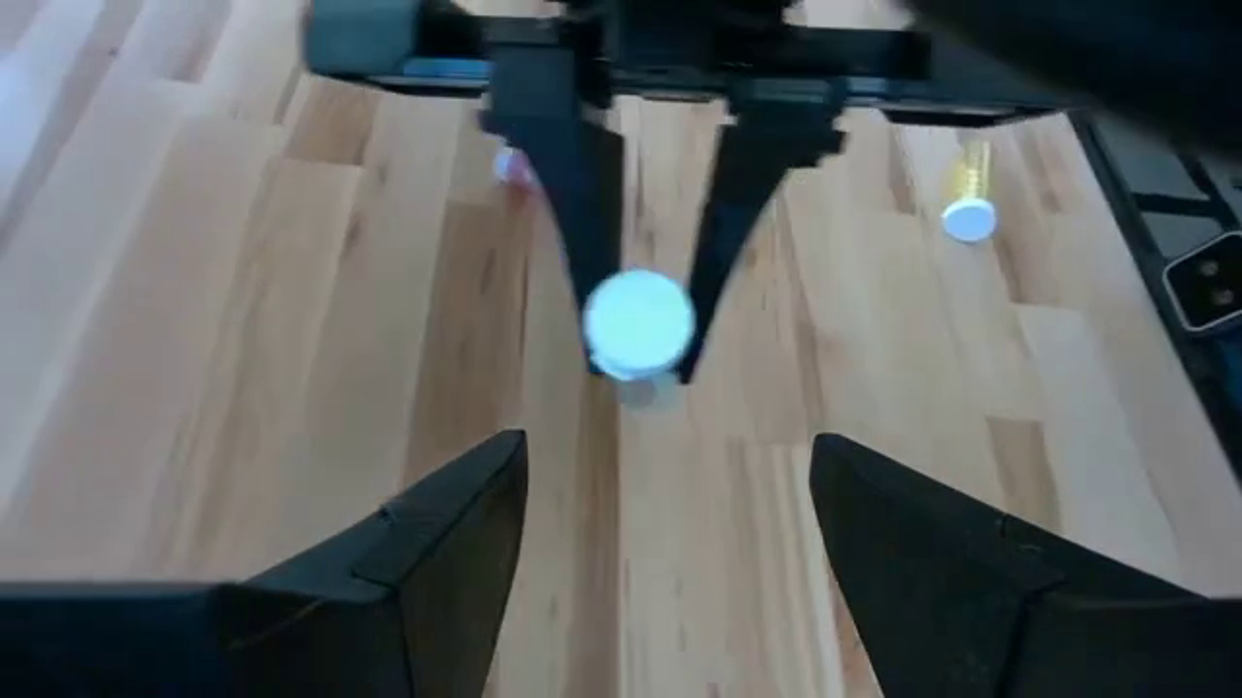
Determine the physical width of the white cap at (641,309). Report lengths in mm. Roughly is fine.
27
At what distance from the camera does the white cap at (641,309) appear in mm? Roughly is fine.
152
